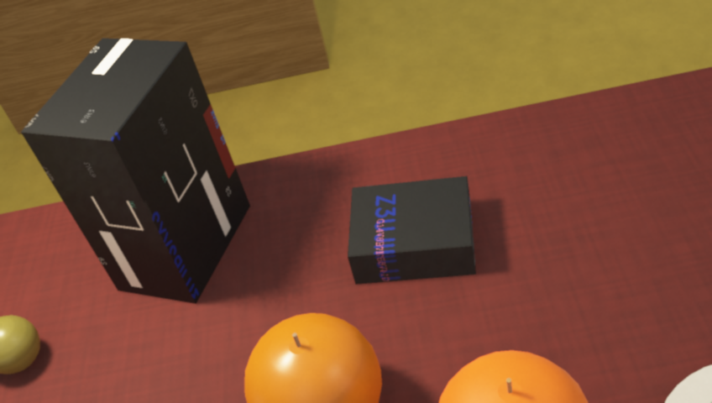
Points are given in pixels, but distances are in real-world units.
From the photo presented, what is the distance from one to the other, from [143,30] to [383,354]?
160.8 cm

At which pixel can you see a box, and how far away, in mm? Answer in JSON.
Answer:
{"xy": [143, 166], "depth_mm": 513}

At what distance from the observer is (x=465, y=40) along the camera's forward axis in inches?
81.67

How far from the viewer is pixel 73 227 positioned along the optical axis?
2.210ft

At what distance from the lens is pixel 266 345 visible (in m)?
0.47

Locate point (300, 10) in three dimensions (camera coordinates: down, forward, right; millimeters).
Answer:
(-455, 1970, -133)

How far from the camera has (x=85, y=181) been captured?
52.2 centimetres

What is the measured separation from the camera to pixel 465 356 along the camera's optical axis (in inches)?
20.44

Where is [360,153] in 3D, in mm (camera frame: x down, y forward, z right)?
(-39, 674, 4)

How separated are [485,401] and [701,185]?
0.27 m

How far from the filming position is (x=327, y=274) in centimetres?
58.8

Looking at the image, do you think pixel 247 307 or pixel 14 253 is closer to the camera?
pixel 247 307

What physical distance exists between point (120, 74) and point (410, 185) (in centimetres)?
21.1

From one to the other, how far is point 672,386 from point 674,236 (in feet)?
0.39

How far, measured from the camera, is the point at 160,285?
587mm

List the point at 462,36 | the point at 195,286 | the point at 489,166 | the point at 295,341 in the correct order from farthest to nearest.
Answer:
the point at 462,36
the point at 489,166
the point at 195,286
the point at 295,341

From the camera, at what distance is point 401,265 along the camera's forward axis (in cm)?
55.9

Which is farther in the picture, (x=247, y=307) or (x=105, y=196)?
(x=247, y=307)
